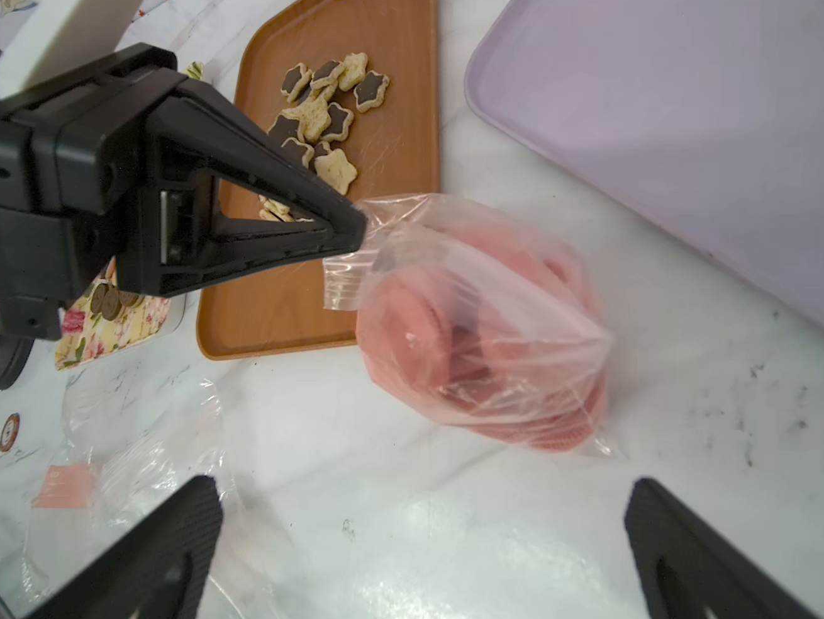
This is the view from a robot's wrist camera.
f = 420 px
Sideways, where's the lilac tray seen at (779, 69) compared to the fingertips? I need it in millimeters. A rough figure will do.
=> right: 152
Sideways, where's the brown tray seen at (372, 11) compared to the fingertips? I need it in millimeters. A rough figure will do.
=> left: 45
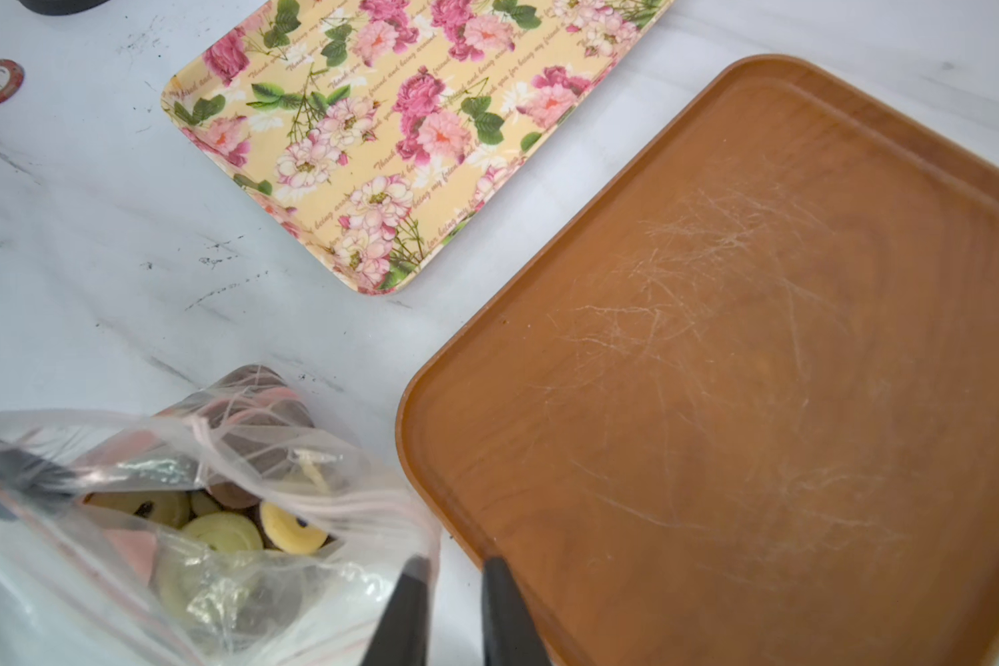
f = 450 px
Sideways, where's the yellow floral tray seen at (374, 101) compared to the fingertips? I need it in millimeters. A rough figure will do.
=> left: 53
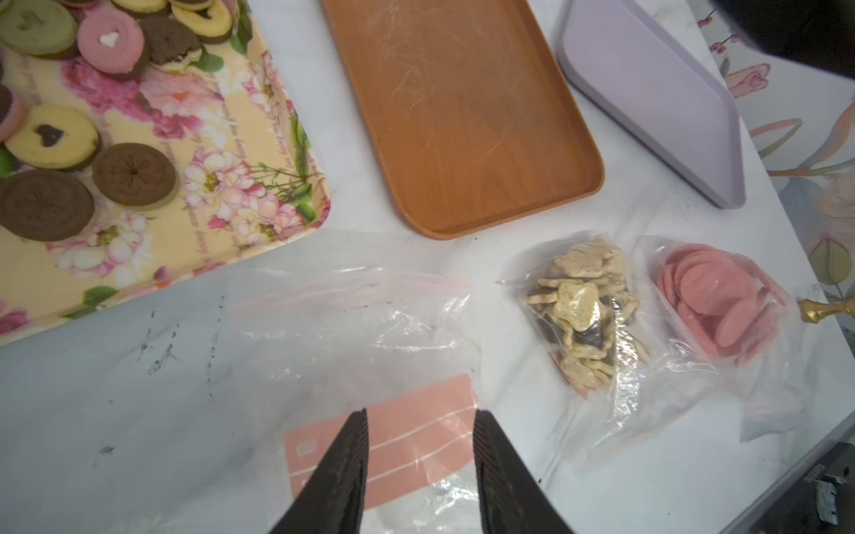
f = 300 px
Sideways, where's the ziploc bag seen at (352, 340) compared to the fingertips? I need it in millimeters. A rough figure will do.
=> left: 41
